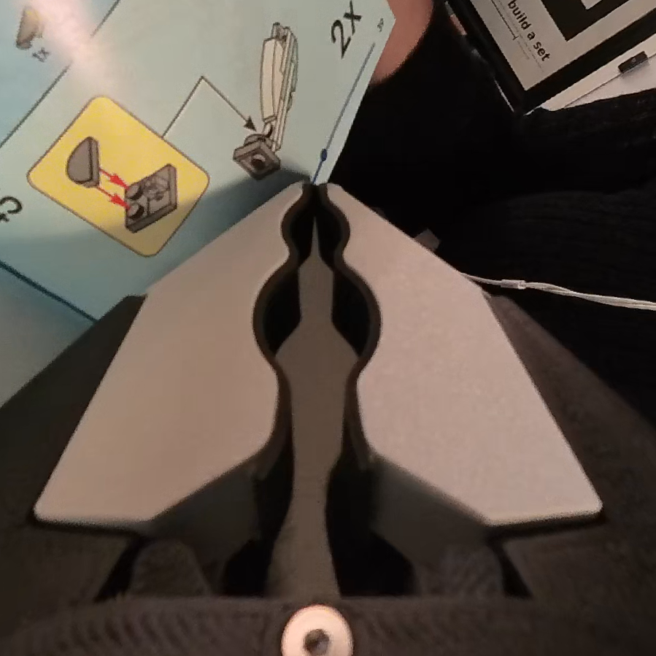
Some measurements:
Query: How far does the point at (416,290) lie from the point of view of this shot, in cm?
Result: Roughly 9.8cm from the viewpoint.
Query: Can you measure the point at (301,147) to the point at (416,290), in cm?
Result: Best guess: 6.2cm.
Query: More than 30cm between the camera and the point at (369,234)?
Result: Nope
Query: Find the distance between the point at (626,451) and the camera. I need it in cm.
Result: I'd estimate 7.5cm.
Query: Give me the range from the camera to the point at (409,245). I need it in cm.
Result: About 10.8cm from the camera.
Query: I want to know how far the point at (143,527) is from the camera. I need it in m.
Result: Maybe 0.067m.
